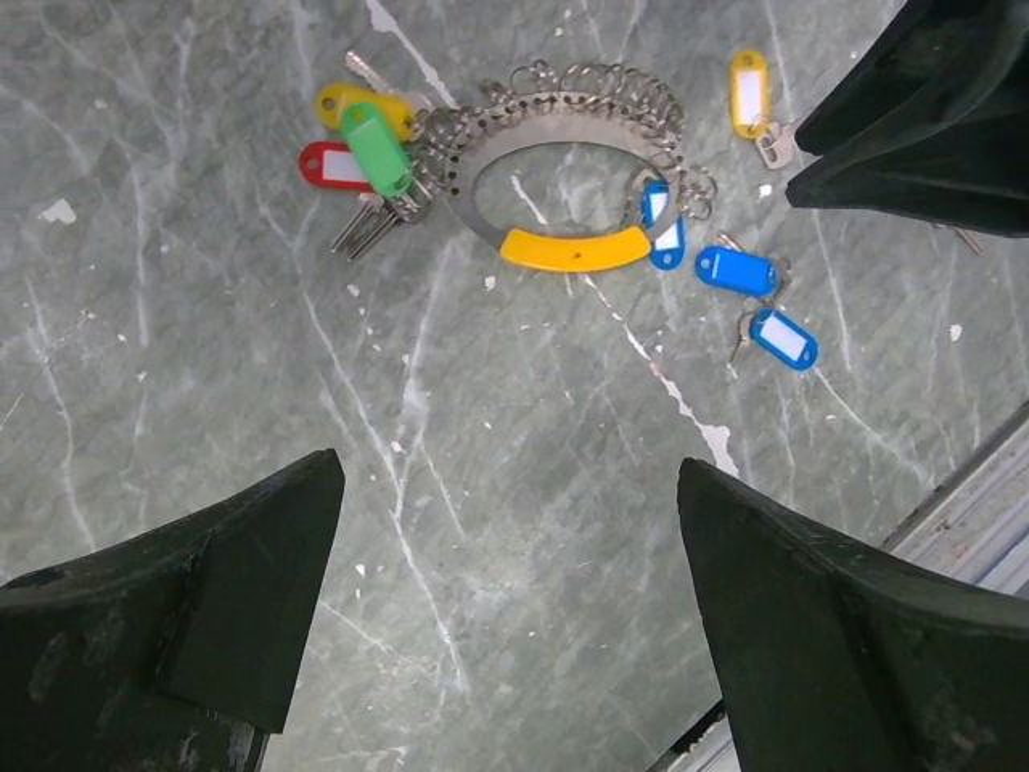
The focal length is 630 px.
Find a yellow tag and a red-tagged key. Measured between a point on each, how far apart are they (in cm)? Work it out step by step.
Yellow tag: at (748, 71), depth ≈ 35.0 cm
Red-tagged key: at (327, 161), depth ≈ 30.9 cm
Gap in the image plane ≈ 23.3 cm
Depth gap = 35.0 - 30.9 = 4.1 cm
Total distance = √(gap in the image plane² + depth gap²) = √(23.3² + 4.1²) = 23.7 cm
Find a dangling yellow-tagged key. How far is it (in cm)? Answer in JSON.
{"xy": [338, 97], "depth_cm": 30.7}
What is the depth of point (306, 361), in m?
0.316
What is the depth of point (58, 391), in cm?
29.4
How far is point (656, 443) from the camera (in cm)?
36.0
